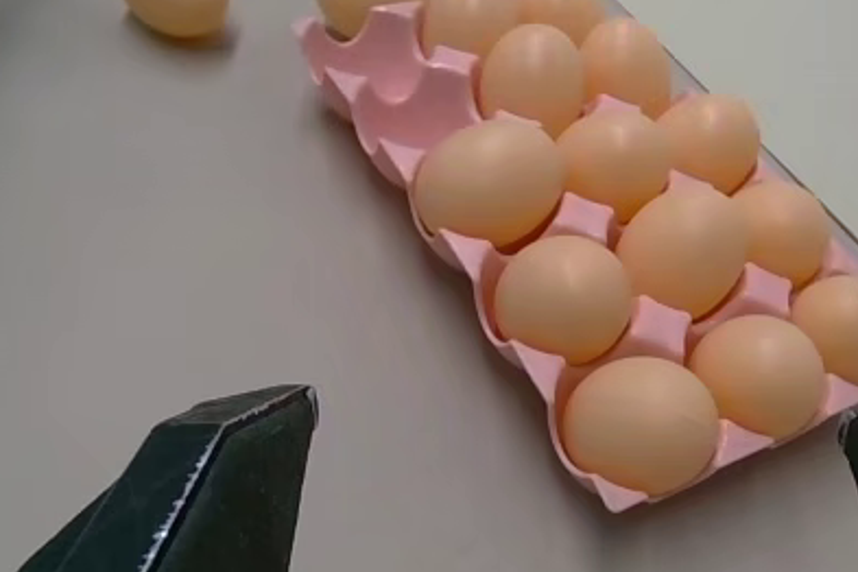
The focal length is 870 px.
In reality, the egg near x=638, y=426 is 4.2 centimetres wide.
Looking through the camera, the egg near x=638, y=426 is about 22.6 centimetres away.
